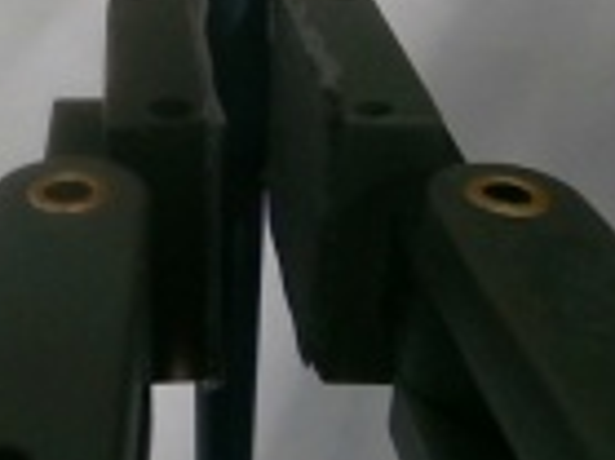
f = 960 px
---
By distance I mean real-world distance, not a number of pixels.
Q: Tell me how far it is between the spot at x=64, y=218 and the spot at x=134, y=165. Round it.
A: 0.01 m
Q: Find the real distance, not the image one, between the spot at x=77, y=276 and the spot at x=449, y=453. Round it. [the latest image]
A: 0.04 m
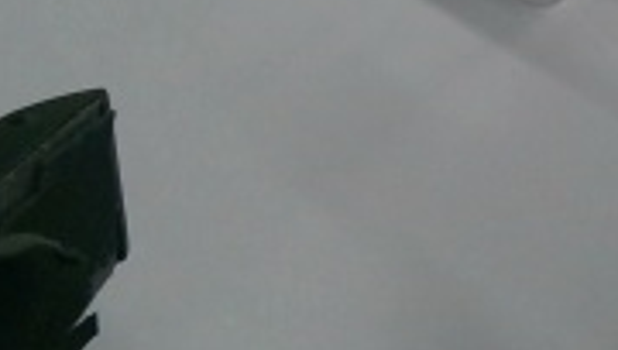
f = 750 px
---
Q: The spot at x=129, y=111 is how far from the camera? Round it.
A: 0.24 m
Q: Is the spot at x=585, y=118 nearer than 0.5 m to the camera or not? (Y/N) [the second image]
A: Y
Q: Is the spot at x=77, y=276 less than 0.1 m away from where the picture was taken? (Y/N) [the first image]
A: Y
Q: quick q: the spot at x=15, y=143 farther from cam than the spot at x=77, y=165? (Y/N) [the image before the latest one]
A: Y
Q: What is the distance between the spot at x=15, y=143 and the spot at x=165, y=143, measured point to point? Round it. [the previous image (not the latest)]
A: 0.13 m
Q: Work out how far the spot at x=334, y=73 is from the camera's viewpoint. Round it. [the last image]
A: 0.23 m
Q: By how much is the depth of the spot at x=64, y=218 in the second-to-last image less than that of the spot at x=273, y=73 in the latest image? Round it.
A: 0.16 m
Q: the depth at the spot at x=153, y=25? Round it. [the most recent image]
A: 0.26 m
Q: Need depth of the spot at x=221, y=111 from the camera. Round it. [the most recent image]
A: 0.23 m
